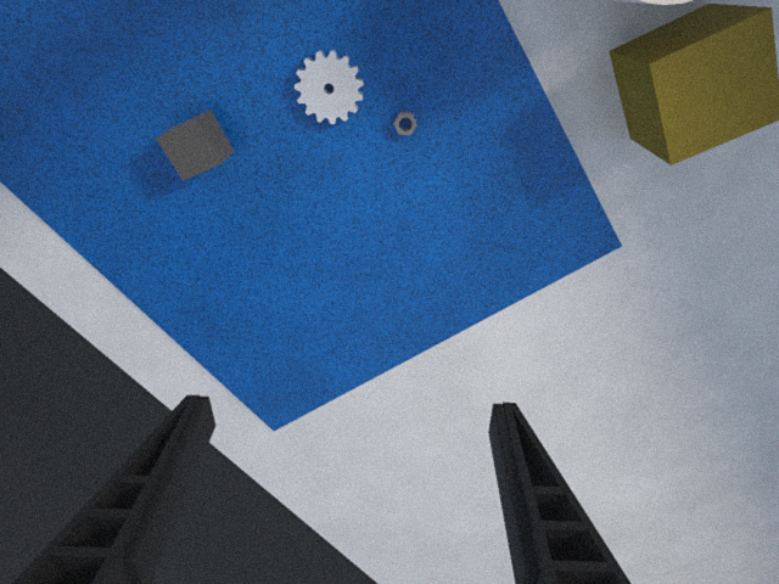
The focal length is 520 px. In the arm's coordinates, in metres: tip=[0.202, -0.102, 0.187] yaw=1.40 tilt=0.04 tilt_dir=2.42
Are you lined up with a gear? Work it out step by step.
Gear: pixel (334, 76)
Going straight down, the gripper lands at: (377, 138)
Offset right in the picture ≈ -0.025 m
Offset up in the picture ≈ 0.037 m
Picture right, in the arm's axes = (cos(yaw), sin(yaw)) = (cos(1.40), sin(1.40)) = (0.170, 0.985)
Picture up, in the arm's axes = (-sin(yaw), cos(yaw)) = (-0.985, 0.170)
Move = offset right * picture right + offset up * picture up = -0.025 * (0.170, 0.985) + 0.037 * (-0.985, 0.170) = (-0.041, -0.018) m
Goal = tip + move = (0.202, -0.102) + (-0.041, -0.018) = (0.161, -0.120) m
Length of the move = sqrt((-0.041)^2 + (-0.018)^2) = 0.045 m
Lined up (within 0.02 m)? 0.045 >= 0.02, so no
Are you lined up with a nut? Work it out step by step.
Nut: pixel (408, 129)
Going straight down, the gripper lands at: (377, 138)
Offset right in the picture ≈ 0.020 m
Offset up in the picture ≈ 0.007 m
Picture right, in the arm's axes = (cos(yaw), sin(yaw)) = (cos(1.40), sin(1.40)) = (0.170, 0.985)
Picture up, in the arm's axes = (-sin(yaw), cos(yaw)) = (-0.985, 0.170)
Move = offset right * picture right + offset up * picture up = 0.020 * (0.170, 0.985) + 0.007 * (-0.985, 0.170) = (-0.003, 0.021) m
Goal = tip + move = (0.202, -0.102) + (-0.003, 0.021) = (0.199, -0.081) m
Length of the move = sqrt((-0.003)^2 + 0.021^2) = 0.021 m
Lined up (within 0.02 m)? 0.021 >= 0.02, so no
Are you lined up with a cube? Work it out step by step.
Cube: pixel (196, 145)
Going straight down, the gripper lands at: (377, 138)
Offset right in the picture ≈ -0.106 m
Offset up in the picture ≈ 0.001 m
Picture right, in the arm's axes = (cos(yaw), sin(yaw)) = (cos(1.40), sin(1.40)) = (0.170, 0.985)
Picture up, in the arm's axes = (-sin(yaw), cos(yaw)) = (-0.985, 0.170)
Move = offset right * picture right + offset up * picture up = -0.106 * (0.170, 0.985) + 0.001 * (-0.985, 0.170) = (-0.019, -0.104) m
Goal = tip + move = (0.202, -0.102) + (-0.019, -0.104) = (0.183, -0.206) m
Length of the move = sqrt((-0.019)^2 + (-0.104)^2) = 0.106 m
Lined up (within 0.02 m)? 0.106 >= 0.02, so no
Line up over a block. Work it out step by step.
Block: pixel (699, 80)
Going straight down, the gripper lands at: (377, 138)
Offset right in the picture ≈ 0.165 m
Offset up in the picture ≈ 0.045 m
Picture right, in the arm's axes = (cos(yaw), sin(yaw)) = (cos(1.40), sin(1.40)) = (0.170, 0.985)
Picture up, in the arm's axes = (-sin(yaw), cos(yaw)) = (-0.985, 0.170)
Move = offset right * picture right + offset up * picture up = 0.165 * (0.170, 0.985) + 0.045 * (-0.985, 0.170) = (-0.016, 0.170) m
Goal = tip + move = (0.202, -0.102) + (-0.016, 0.170) = (0.186, 0.068) m
Length of the move = sqrt((-0.016)^2 + 0.170^2) = 0.171 m
Lined up before moving (within 0.02 m)? 0.171 >= 0.02, so no
